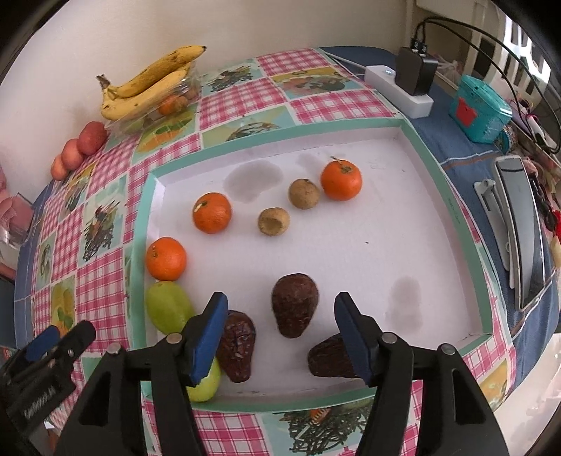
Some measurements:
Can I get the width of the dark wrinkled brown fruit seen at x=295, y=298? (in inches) About 1.2 inches, judging by the image.
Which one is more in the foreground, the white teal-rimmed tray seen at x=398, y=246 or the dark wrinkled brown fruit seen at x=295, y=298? The dark wrinkled brown fruit sits closer.
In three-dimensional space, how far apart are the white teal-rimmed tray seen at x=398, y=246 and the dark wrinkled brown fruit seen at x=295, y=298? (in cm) approx 10.2 centimetres
